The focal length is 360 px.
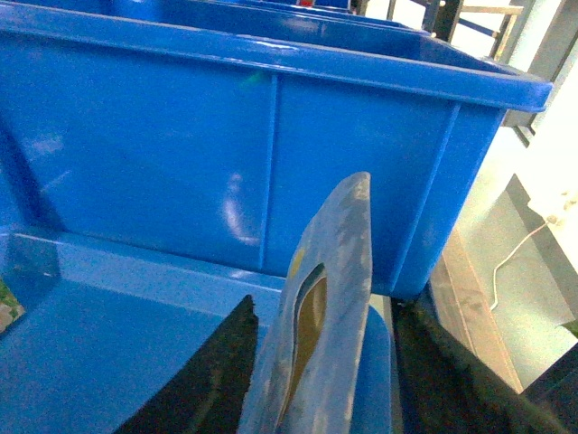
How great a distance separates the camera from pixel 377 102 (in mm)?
197

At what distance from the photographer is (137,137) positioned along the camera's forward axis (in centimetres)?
22.9

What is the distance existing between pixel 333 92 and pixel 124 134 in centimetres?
13.4

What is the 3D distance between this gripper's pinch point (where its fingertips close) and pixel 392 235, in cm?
15.3

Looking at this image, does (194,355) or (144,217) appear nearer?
(194,355)

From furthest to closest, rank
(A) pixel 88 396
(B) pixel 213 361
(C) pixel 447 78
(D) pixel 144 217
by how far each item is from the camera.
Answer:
(D) pixel 144 217
(A) pixel 88 396
(C) pixel 447 78
(B) pixel 213 361

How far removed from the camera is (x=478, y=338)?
0.24m

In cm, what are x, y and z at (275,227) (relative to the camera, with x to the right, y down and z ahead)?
(-1.4, 0.1, 24.8)

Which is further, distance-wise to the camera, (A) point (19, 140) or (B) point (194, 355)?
(A) point (19, 140)

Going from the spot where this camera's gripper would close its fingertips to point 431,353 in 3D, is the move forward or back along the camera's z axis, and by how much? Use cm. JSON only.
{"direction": "back", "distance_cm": 2.2}

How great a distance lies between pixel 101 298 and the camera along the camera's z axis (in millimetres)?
271

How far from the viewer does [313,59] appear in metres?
0.18

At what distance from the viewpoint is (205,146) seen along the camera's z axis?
0.22 m

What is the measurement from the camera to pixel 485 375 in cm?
7.2

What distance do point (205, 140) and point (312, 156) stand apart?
6.6cm

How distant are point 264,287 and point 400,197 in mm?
114

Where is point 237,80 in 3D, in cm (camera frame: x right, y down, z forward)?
(-3.2, -8.0, 19.8)

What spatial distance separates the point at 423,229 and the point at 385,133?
0.07m

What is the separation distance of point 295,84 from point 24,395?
23.7cm

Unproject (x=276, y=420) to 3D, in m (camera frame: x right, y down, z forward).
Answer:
(-0.005, 0.053, 0.098)

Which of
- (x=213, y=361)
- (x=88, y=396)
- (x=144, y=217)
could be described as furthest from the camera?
(x=144, y=217)

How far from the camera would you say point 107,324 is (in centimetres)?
25.5

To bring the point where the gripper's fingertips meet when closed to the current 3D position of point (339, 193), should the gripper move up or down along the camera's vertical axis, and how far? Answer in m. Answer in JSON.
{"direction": "up", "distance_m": 0.034}

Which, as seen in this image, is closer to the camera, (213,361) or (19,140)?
(213,361)

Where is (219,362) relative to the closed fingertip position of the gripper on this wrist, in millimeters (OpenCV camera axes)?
(-25, 5, -28)

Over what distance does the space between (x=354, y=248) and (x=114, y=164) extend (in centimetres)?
21.1

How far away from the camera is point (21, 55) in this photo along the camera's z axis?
0.686 ft
